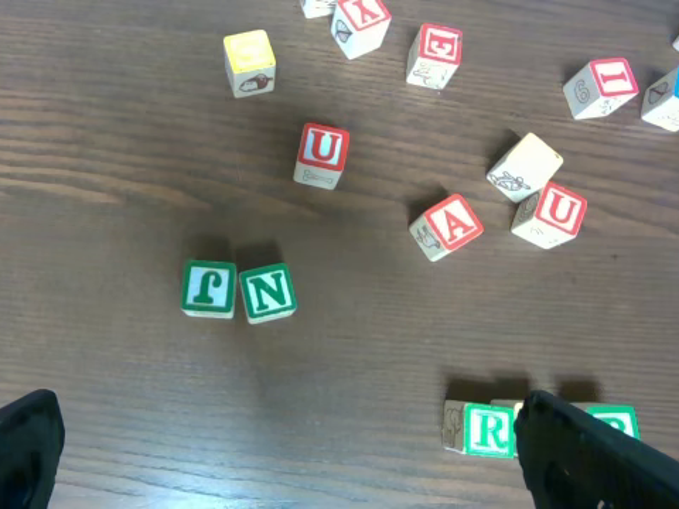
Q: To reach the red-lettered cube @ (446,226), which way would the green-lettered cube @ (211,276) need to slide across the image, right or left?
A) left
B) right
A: B) right
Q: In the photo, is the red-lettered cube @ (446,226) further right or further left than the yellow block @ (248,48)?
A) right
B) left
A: A) right
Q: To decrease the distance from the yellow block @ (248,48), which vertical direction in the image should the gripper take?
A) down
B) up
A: B) up
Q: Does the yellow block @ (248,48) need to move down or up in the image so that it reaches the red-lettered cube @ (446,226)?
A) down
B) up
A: A) down
